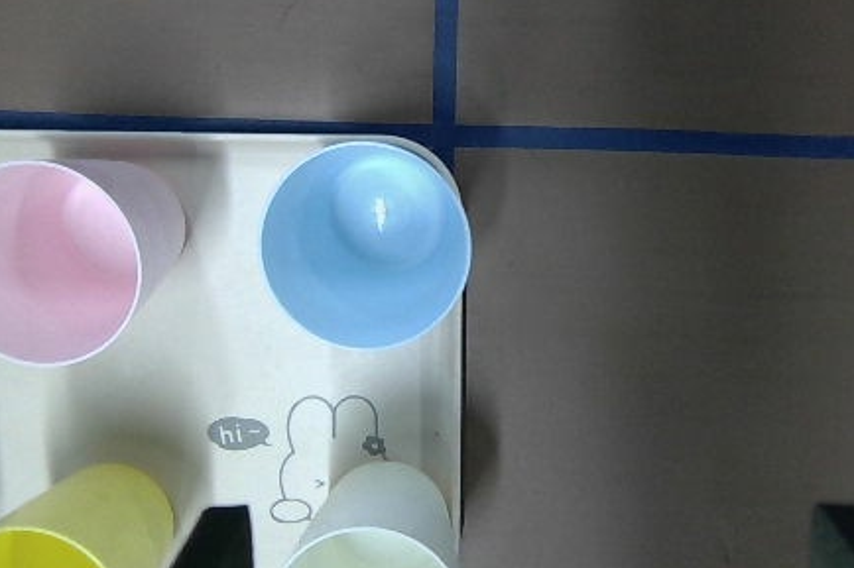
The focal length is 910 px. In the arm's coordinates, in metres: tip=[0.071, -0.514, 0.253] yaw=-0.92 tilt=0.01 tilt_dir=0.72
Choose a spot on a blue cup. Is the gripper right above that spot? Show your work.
Blue cup: pixel (366, 227)
Going straight down, the gripper lands at: (501, 267)
Offset right in the image ≈ -0.060 m
Offset up in the image ≈ 0.020 m
Image right, in the arm's axes = (cos(yaw), sin(yaw)) = (cos(-0.92), sin(-0.92)) = (0.606, -0.796)
Image up, in the arm's axes = (-sin(yaw), cos(yaw)) = (0.796, 0.606)
Move = offset right * image right + offset up * image up = -0.060 * (0.606, -0.796) + 0.020 * (0.796, 0.606) = (-0.020, 0.060) m
Target = tip + move = (0.071, -0.514) + (-0.020, 0.060) = (0.051, -0.454) m
Length of the move = sqrt((-0.020)^2 + 0.060^2) = 0.063 m
Lined up (within 0.02 m)? 0.063 >= 0.02, so no
